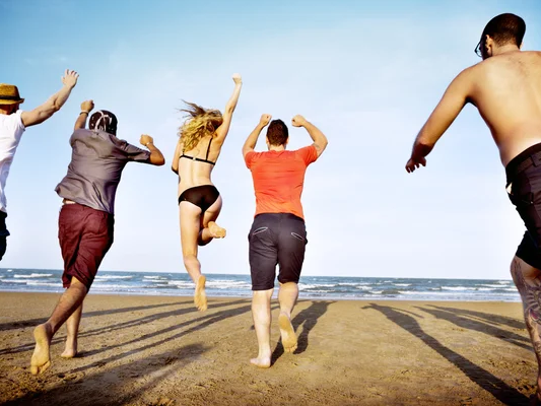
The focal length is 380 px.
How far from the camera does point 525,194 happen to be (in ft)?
7.21

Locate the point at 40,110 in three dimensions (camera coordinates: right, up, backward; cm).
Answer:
(-233, 94, -390)

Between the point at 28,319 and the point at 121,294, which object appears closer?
the point at 28,319

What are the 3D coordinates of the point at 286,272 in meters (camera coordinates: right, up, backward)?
(0.17, -0.75, -4.08)

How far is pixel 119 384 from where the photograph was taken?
10.9ft

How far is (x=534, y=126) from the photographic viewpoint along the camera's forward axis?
2221mm

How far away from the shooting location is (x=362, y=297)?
70.8 feet

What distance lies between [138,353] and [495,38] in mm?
4711

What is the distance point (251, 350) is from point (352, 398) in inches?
79.3

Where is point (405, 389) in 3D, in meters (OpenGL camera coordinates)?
(1.17, -1.62, -3.28)

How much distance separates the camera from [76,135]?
3.99 metres

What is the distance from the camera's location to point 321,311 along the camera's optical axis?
9601 mm

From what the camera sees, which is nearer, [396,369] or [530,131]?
[530,131]

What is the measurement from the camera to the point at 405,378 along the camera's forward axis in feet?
11.9

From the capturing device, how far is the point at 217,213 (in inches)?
201

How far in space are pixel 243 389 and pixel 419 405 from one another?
4.66 ft

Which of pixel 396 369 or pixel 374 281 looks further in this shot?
pixel 374 281

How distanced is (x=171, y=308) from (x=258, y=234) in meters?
7.15

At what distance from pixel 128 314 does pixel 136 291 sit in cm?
1526

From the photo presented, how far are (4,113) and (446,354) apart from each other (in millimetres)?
5655

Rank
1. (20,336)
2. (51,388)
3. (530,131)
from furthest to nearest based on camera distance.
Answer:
(20,336) > (51,388) > (530,131)

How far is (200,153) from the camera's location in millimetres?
5016

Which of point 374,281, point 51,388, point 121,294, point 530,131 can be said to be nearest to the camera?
point 530,131
